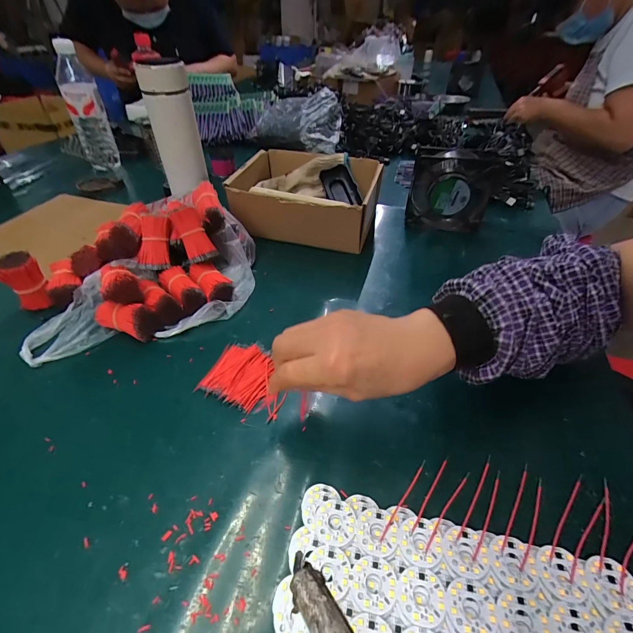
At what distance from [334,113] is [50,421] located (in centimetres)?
91.4

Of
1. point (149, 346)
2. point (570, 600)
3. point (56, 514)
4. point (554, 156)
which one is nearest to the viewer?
point (570, 600)

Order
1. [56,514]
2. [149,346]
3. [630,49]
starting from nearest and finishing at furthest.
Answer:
[56,514] → [149,346] → [630,49]

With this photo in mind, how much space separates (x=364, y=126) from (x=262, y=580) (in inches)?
36.13

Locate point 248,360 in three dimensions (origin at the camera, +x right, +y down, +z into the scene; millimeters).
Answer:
(-73, 47, 358)

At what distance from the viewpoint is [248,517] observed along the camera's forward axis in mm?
260

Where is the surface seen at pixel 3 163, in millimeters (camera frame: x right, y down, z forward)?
(-718, -351, 772)

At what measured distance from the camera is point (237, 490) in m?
0.28

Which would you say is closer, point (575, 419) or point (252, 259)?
point (575, 419)

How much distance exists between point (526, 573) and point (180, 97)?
0.61 meters

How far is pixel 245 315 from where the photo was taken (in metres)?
0.42

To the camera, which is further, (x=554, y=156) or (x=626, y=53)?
(x=554, y=156)

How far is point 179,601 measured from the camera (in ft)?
0.73

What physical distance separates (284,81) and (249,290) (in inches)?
55.64

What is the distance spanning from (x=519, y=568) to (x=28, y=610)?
32.6 centimetres

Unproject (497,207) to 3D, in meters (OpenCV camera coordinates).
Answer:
(0.339, -0.203, 0.631)

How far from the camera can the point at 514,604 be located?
21.6 centimetres

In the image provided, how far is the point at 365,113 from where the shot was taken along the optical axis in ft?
2.85

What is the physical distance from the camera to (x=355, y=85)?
117.0 centimetres

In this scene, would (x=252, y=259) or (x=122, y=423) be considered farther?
(x=252, y=259)

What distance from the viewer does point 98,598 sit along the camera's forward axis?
0.22 m

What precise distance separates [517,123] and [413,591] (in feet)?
3.82

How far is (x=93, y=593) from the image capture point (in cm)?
22.6
